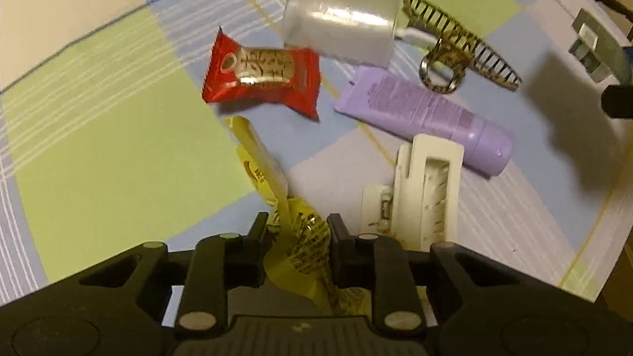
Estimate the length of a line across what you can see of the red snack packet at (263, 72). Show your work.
Physical size ≈ 6.8 cm
Endpoints: (209, 65), (319, 81)
Size in pixels = √((319 − 209)² + (81 − 65)²) = 111 px
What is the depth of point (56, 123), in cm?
20.0
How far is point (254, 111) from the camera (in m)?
0.21
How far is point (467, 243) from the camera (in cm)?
18.6
